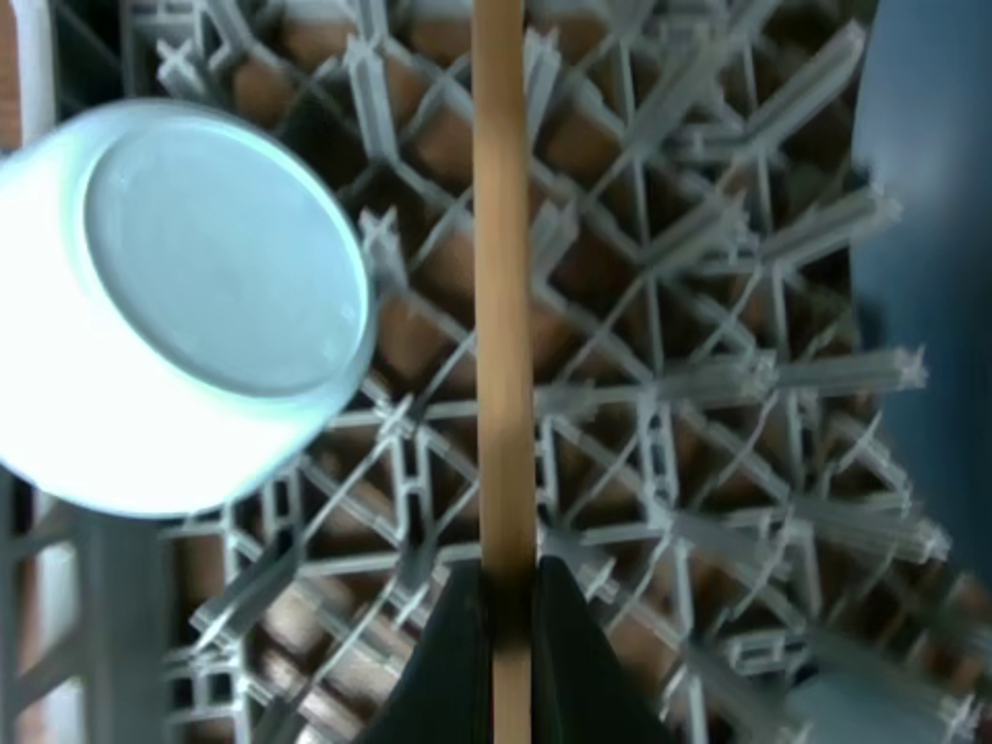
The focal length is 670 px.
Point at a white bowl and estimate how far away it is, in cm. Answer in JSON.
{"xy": [145, 292], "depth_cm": 15.5}
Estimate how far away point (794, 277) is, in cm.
28.4
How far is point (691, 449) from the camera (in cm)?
27.7
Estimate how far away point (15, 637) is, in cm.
17.2
